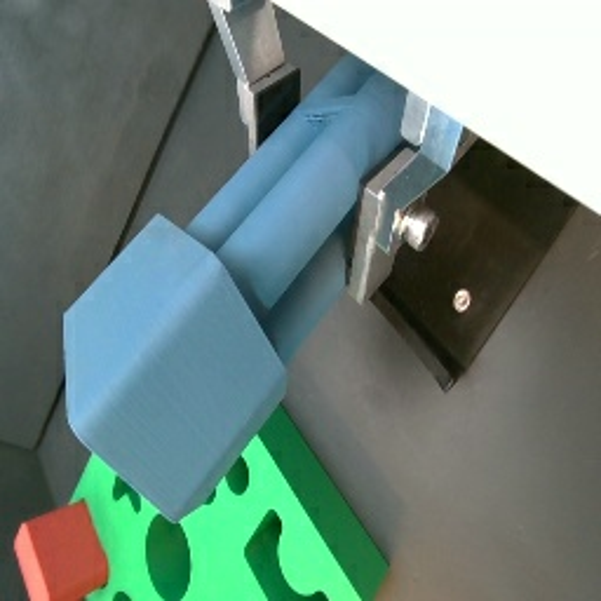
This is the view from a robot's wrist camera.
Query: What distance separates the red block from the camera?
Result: 31.0 centimeters
